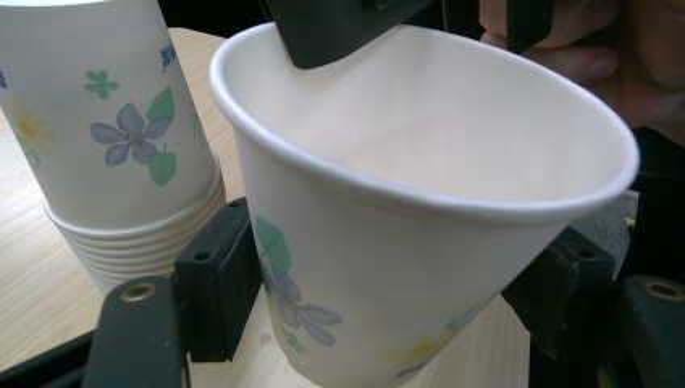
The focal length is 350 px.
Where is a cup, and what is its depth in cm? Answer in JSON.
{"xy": [428, 152], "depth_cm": 9.4}
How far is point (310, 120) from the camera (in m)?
0.085
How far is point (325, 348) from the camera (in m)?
0.074
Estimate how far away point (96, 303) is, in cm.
22.1
